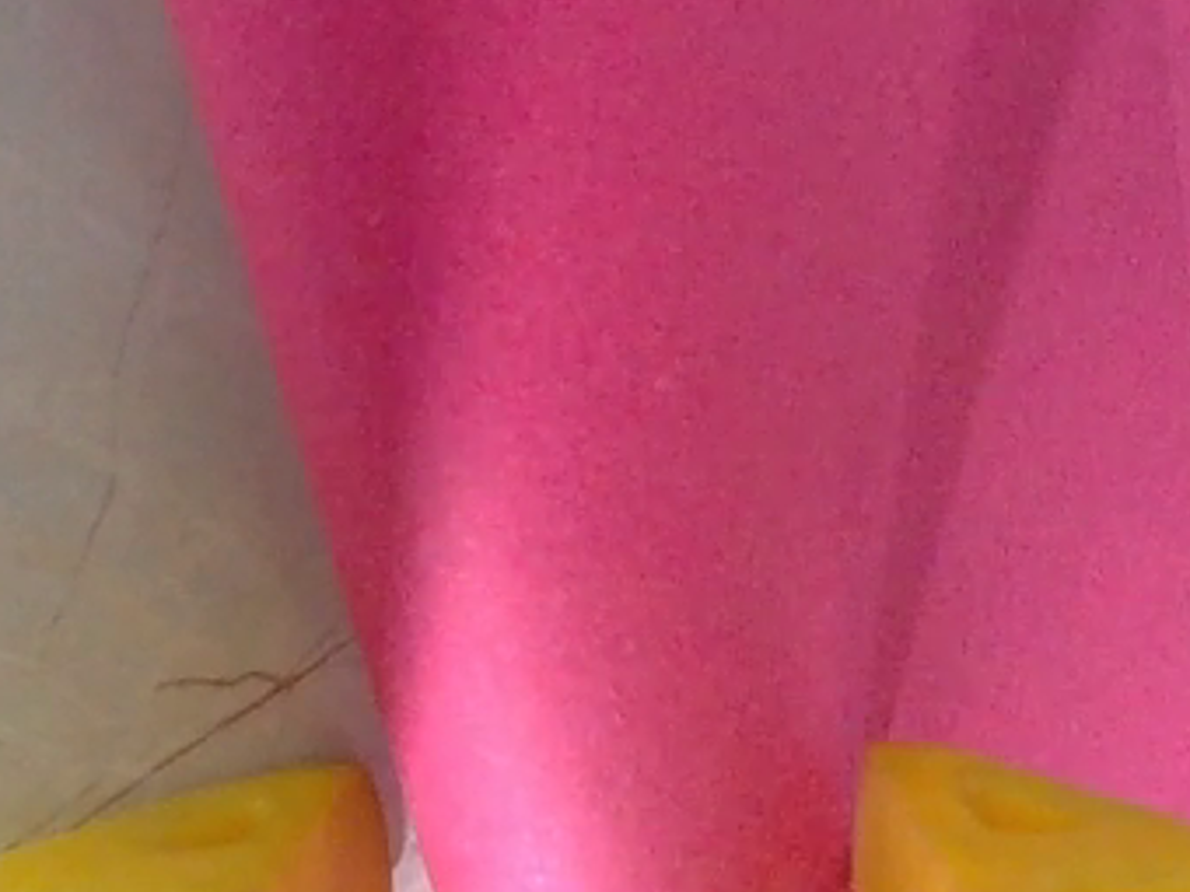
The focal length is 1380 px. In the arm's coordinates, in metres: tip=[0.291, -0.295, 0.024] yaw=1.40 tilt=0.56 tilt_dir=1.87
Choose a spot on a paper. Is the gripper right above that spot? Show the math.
Paper: at (719, 155)
Spot straight below the gripper: (582, 795)
Error right in the picture ≈ 0.012 m
Error up in the picture ≈ 0.044 m
Picture right, in the arm's axes = (cos(yaw), sin(yaw)) = (cos(1.40), sin(1.40)) = (0.170, 0.985)
Picture up, in the arm's axes = (-sin(yaw), cos(yaw)) = (-0.985, 0.170)
Move = error right · picture right + error up · picture up = 0.012 · (0.170, 0.985) + 0.044 · (-0.985, 0.170) = (-0.041, 0.019) m
New position = tip + move = (0.291, -0.295) + (-0.041, 0.019) = (0.250, -0.276) m
Length of the move = √((-0.041)² + 0.019²) = 0.045 m
Lined up (within 0.02 m)? 0.045 ≥ 0.02, so no
